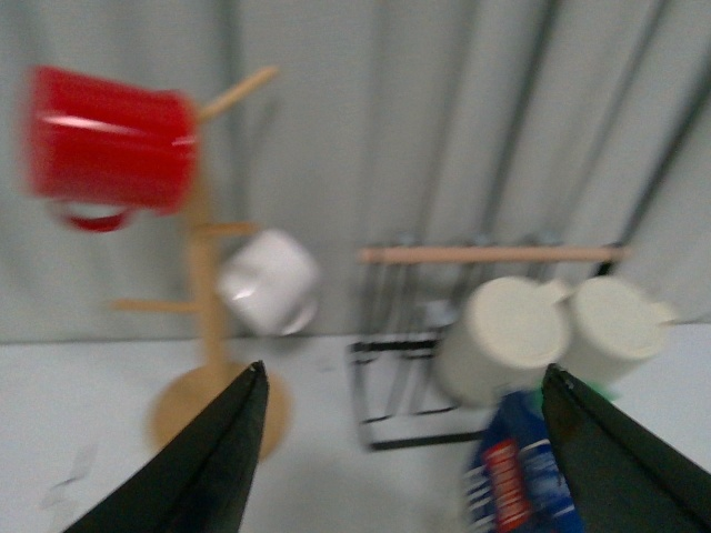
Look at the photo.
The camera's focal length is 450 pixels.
Do you think the point at [361, 454] or the point at [618, 368] is closer to the camera?
(A) the point at [361, 454] (B) the point at [618, 368]
(B) the point at [618, 368]
What's the depth to the point at [411, 328]?
(A) 496 millimeters (B) 303 millimeters (C) 185 millimeters (D) 113 millimeters
(A) 496 millimeters
What depth would a depth sensor at the camera report for the point at [434, 91]?
(A) 349 millimeters (B) 186 millimeters
(A) 349 millimeters
